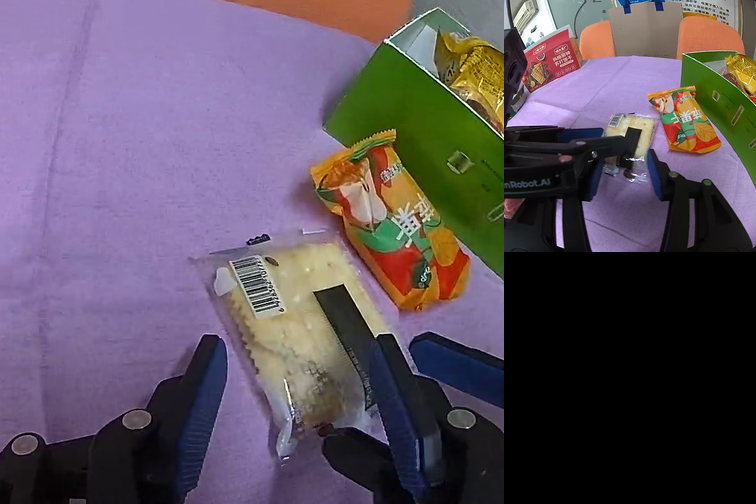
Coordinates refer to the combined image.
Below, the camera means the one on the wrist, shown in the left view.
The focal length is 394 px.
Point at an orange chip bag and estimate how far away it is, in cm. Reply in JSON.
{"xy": [392, 229], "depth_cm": 17.4}
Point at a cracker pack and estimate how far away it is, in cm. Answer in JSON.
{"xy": [291, 325], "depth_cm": 13.4}
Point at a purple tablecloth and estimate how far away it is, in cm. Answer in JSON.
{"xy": [42, 179], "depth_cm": 13.1}
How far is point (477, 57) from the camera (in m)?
0.233
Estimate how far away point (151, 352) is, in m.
0.120
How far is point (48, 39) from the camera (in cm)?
16.9
